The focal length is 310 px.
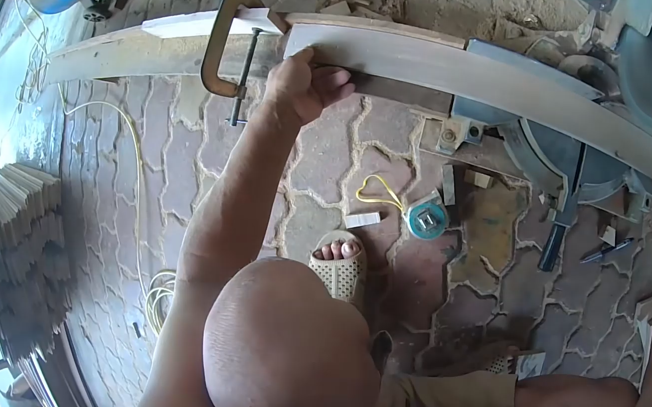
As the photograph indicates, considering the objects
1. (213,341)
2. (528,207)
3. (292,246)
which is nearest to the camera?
(213,341)

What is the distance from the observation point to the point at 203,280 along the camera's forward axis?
0.990 ft

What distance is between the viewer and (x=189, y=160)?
0.654 metres

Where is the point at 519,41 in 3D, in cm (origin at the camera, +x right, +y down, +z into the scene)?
(30.2, -27.4, 37.5)

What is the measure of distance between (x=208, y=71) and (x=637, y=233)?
88.6 centimetres

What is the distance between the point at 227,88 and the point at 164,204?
39.9 centimetres

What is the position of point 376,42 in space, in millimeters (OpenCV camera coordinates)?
(67, -234, 397)

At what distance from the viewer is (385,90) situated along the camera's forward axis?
0.420 m

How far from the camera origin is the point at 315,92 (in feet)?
1.371

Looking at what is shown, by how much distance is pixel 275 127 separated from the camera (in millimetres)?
359

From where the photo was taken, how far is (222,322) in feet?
0.590

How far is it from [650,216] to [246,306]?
2.605 ft

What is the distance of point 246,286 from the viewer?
7.72 inches

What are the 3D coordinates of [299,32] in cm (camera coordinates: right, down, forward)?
(-4.8, -26.7, 42.6)

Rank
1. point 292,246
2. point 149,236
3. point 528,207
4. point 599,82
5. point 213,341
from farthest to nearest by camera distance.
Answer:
point 149,236 > point 292,246 > point 528,207 > point 599,82 > point 213,341

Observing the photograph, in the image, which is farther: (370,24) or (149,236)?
(149,236)

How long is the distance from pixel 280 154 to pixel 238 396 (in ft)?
0.922

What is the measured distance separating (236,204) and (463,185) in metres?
0.396

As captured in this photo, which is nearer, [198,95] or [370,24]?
[370,24]

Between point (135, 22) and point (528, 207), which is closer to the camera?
point (528, 207)

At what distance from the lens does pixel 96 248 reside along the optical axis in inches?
32.39

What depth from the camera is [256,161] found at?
35.1cm

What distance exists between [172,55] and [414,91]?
0.473m
